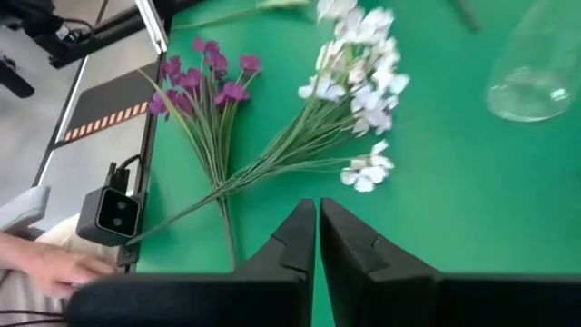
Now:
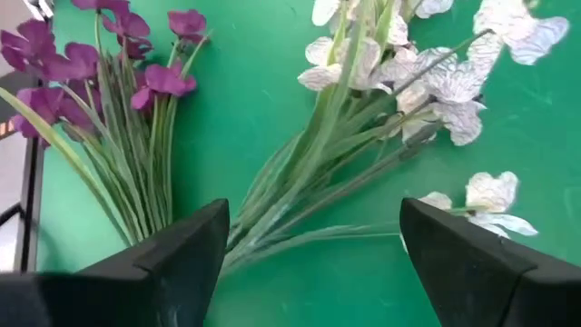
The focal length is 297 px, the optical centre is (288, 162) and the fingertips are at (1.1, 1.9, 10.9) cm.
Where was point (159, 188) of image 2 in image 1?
[223, 147]
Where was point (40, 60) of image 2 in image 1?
[174, 75]
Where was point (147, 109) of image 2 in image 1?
[221, 106]
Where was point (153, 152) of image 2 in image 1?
[223, 127]
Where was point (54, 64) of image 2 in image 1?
[180, 78]
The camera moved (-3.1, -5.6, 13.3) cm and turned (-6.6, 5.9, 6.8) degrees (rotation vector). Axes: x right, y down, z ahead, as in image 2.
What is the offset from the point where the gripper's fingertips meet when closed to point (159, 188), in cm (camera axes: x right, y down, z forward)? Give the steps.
Same point in image 1: (223, 147)
Lens distortion: small
Corrected for the turn = (223, 147) rotated by (6.6, -5.9, -6.8) degrees = (186, 121)
Disparity in y = 121 − 188 = -67 px
Pixels from centre = 121 − 162 = -41 px
Depth = (focal length × move down − pixels from centre × move ahead) ÷ disparity = (297 × (-5.6) − (-41) × 13.3) ÷ (-67) = (-1663.2 − (-545.3)) ÷ (-67) = -1117.9 ÷ (-67) = 16.7 cm
Right of the camera = (x − centre x) × depth ÷ focal length = (159 − 288) × 16.7 ÷ 297 = -7.3 cm
Down from the camera = (y − centre y) × depth ÷ focal length = (188 − 162) × 16.7 ÷ 297 = 1.5 cm
Offset = (right, down, depth) − fingertips = (-7.3, 1.5, 16.7) − (1.1, 1.9, 10.9) = (-8.4, -0.4, 5.8) cm
Would the fingertips close on that exact spot? no
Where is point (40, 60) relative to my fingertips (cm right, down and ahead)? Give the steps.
Same point in image 1: (174, 75)
Lens distortion: small
Corrected for the turn = (174, 75) rotated by (6.6, -5.9, -6.8) degrees = (119, 49)
Disparity in x = 119 − 40 = 79 px
Pixels from centre = 119 − 288 = -169 px
Depth = (focal length × move right − pixels from centre × move ahead) ÷ disparity = (297 × (-3.1) − (-169) × 13.3) ÷ 79 = (-920.7 − (-2247.7)) ÷ 79 = 1327 ÷ 79 = 16.8 cm
Right of the camera ≈ -14.2 cm
Down from the camera ≈ -5.9 cm
Offset = (right, down, depth) − fingertips = (-14.2, -5.9, 16.8) − (1.1, 1.9, 10.9) = (-15.3, -7.8, 5.9) cm
Would the fingertips close on that exact spot? no
